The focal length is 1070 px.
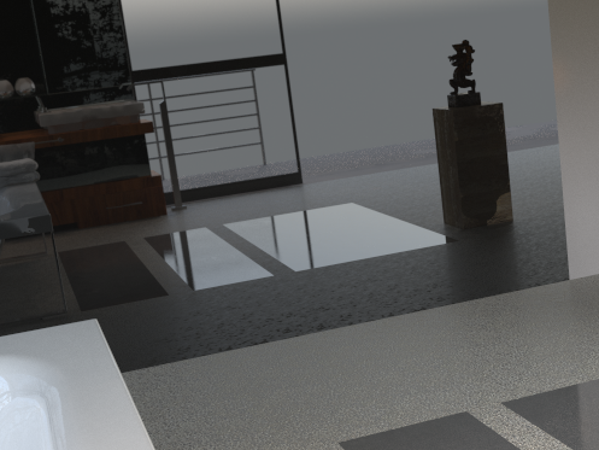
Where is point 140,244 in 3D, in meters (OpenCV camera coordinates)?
(-0.61, 0.08, 4.17)

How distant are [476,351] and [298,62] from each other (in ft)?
4.38

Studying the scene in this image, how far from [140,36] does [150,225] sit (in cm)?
71

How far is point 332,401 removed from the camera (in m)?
3.56

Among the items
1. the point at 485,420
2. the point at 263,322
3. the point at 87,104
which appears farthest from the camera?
the point at 263,322

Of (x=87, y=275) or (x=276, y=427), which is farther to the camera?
(x=87, y=275)

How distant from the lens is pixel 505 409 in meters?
3.25

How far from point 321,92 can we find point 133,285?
1.05 metres

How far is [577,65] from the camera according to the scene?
4574 millimetres

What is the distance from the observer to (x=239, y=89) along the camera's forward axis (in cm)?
420

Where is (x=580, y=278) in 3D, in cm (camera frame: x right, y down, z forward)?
(126, 24, 471)

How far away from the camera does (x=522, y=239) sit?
4.61 m

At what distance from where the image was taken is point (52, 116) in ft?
13.2

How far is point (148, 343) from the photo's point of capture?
167 inches

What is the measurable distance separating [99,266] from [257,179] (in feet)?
2.26

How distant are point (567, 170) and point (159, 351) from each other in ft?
6.27

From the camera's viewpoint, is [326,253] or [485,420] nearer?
[485,420]

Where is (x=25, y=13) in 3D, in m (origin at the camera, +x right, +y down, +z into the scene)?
(-0.97, -0.75, 3.96)

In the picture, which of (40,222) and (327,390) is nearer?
(327,390)

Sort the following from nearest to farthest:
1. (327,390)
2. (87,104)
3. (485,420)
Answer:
(485,420) < (327,390) < (87,104)

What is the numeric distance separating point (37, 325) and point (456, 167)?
179 centimetres

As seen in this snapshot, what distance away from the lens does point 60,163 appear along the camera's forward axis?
13.3 feet

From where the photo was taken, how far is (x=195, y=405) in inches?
146
